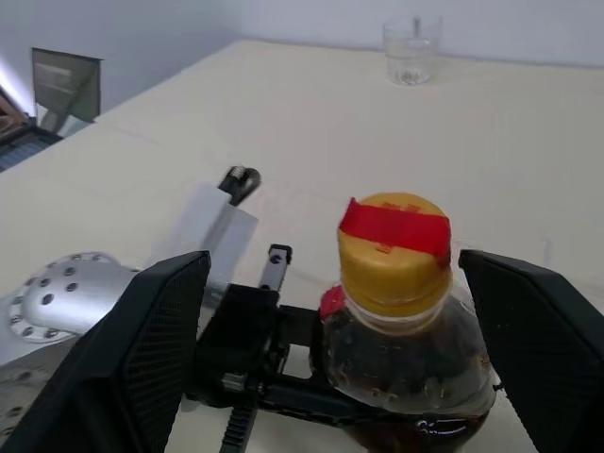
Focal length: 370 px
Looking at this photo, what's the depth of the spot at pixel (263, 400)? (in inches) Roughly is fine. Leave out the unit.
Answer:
6
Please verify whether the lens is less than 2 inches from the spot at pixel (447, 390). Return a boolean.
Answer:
False
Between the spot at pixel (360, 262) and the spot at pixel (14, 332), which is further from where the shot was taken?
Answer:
spot at pixel (14, 332)
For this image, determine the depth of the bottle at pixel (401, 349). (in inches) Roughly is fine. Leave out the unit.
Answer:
4
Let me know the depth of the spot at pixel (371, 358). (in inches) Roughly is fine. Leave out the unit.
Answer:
4
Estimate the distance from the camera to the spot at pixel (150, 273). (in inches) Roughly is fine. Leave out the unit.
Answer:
3
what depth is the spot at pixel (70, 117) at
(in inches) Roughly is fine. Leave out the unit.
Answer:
32
